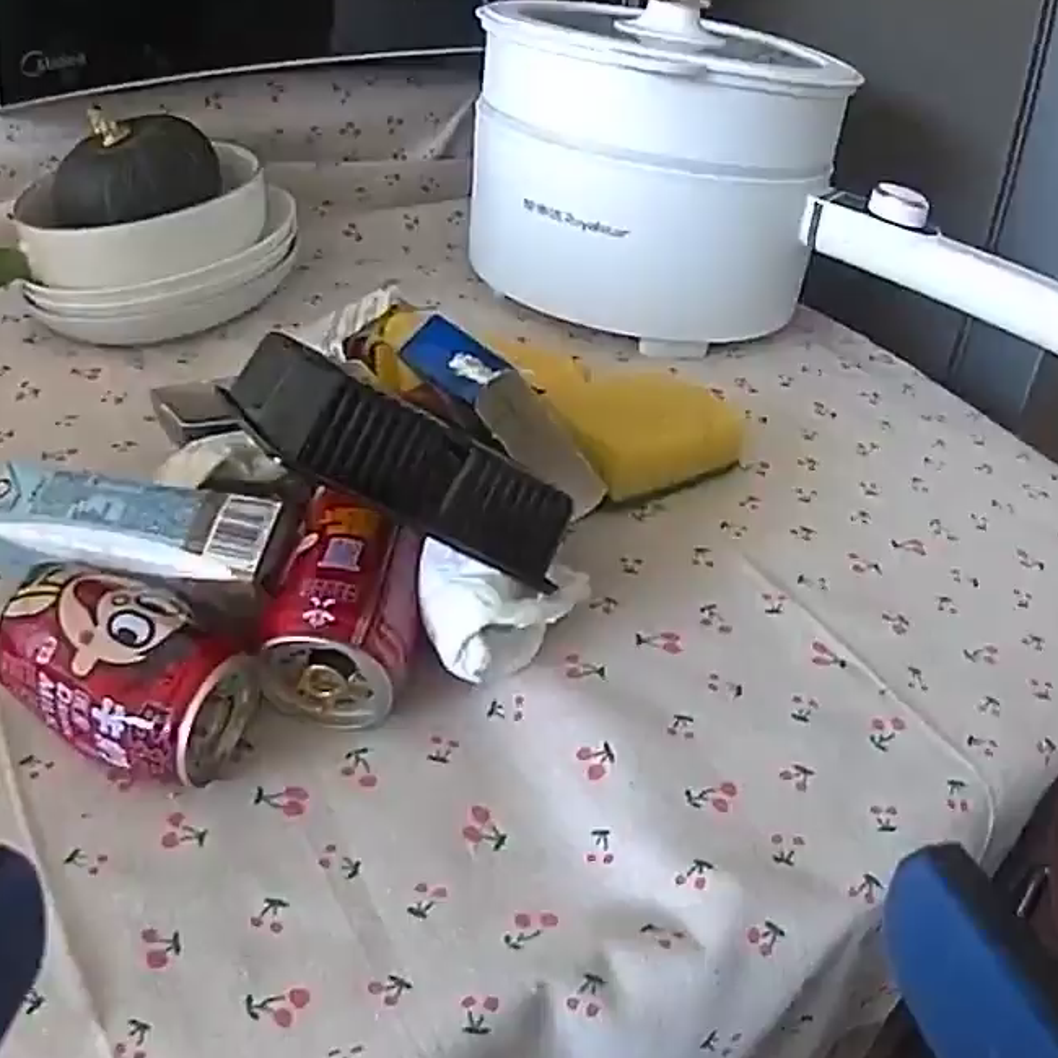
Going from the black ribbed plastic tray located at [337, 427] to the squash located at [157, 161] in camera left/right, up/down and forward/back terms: 134 mm to the left, 187 mm up and 214 mm forward.
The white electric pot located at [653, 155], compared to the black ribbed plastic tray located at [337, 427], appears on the right side in the image.
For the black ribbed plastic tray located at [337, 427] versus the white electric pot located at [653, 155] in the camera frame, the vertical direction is down.
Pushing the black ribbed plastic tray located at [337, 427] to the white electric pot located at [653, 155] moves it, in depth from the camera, farther
